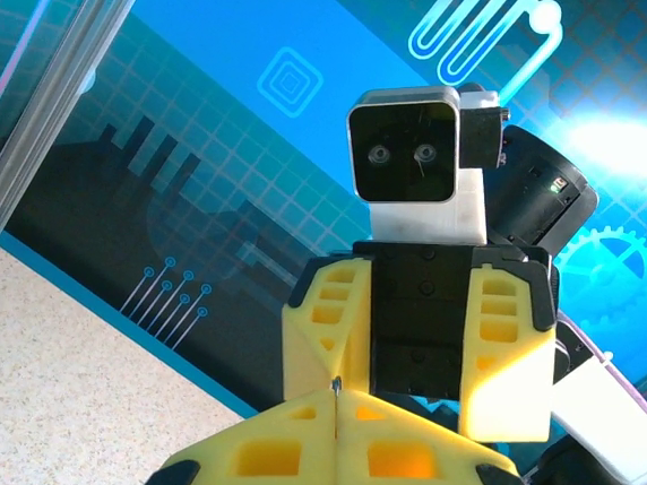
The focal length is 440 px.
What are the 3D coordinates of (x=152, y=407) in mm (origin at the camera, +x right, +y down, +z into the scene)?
(-250, 241, 637)

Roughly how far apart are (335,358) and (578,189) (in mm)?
188

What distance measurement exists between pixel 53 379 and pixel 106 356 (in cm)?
9.0

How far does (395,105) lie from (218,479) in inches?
5.68

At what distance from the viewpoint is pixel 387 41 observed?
23.66 inches

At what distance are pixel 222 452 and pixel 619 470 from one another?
1.372 ft

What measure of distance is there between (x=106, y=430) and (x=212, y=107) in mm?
463

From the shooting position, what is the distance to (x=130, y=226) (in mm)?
717

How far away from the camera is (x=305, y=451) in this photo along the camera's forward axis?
0.220 feet

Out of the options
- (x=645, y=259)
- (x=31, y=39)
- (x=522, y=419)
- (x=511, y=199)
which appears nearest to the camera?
(x=522, y=419)

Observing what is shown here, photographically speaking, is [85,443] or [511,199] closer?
[511,199]

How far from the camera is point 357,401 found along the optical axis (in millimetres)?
82

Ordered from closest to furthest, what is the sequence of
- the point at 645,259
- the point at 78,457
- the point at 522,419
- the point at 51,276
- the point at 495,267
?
1. the point at 522,419
2. the point at 495,267
3. the point at 78,457
4. the point at 645,259
5. the point at 51,276

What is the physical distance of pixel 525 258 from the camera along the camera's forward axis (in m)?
0.165

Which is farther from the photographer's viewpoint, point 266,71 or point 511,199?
point 266,71

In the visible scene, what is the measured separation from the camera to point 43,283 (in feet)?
2.255

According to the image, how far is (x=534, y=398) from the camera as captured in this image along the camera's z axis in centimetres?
12.2

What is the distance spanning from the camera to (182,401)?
2.247 ft

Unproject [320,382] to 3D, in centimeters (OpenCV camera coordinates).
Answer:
(-0.1, 4.1, 12.6)

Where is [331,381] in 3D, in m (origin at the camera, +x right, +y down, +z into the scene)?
(0.002, 0.039, 0.121)

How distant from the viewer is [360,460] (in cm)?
6.3

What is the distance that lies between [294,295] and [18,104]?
658 mm
